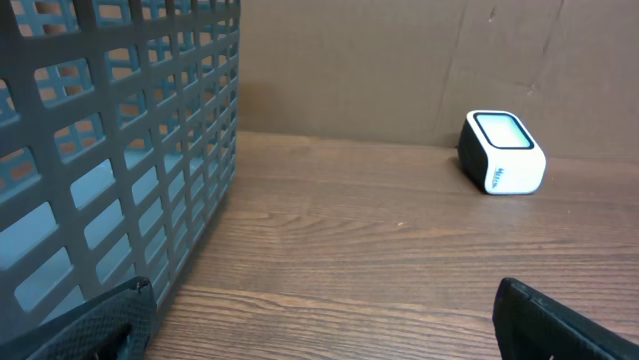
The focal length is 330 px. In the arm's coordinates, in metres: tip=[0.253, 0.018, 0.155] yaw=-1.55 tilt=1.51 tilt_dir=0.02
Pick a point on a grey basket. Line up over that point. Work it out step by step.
Grey basket: pixel (156, 119)
Where the gripper would land: below the image
Offset right in the image ≈ -0.096 m
Offset up in the image ≈ 0.114 m
Image right, in the arm's axes = (cos(yaw), sin(yaw)) = (cos(-1.55), sin(-1.55)) = (0.021, -1.000)
Image up, in the arm's axes = (-sin(yaw), cos(yaw)) = (1.000, 0.021)
Move = offset right × image right + offset up × image up = -0.096 × (0.021, -1.000) + 0.114 × (1.000, 0.021) = (0.112, 0.098) m
Target = tip + move = (0.253, 0.018) + (0.112, 0.098) = (0.365, 0.116) m
Length of the move = √(0.112² + 0.098²) = 0.149 m
Already lined up (within 0.02 m)? 0.149 ≥ 0.02, so no
